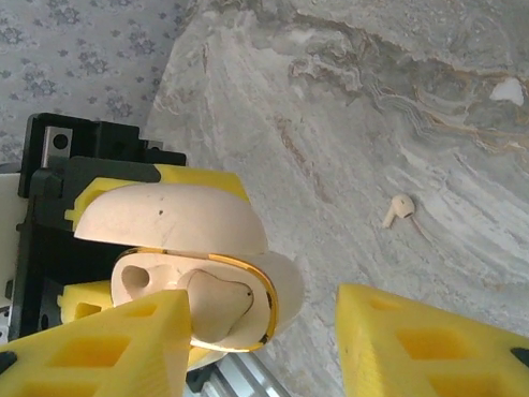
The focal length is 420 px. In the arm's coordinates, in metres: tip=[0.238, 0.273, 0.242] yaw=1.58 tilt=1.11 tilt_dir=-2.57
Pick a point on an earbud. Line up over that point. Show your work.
Earbud: pixel (401, 208)
Going straight down, the gripper lands at: (280, 306)
Error right in the image ≈ -0.083 m (measured in the arm's xy plane; from this camera angle, the point appears right of the landing spot)
Error up in the image ≈ 0.079 m
Image right, in the arm's axes = (cos(yaw), sin(yaw)) = (cos(1.58), sin(1.58)) = (-0.009, 1.000)
Image up, in the arm's axes = (-sin(yaw), cos(yaw)) = (-1.000, -0.009)
Move = error right × image right + error up × image up = -0.083 × (-0.009, 1.000) + 0.079 × (-1.000, -0.009) = (-0.078, -0.084) m
Target = tip + move = (0.238, 0.273) + (-0.078, -0.084) = (0.160, 0.189) m
Distance to move = √((-0.078)² + (-0.084)²) = 0.115 m
Lined up already (within 0.02 m)? 0.115 ≥ 0.02, so no
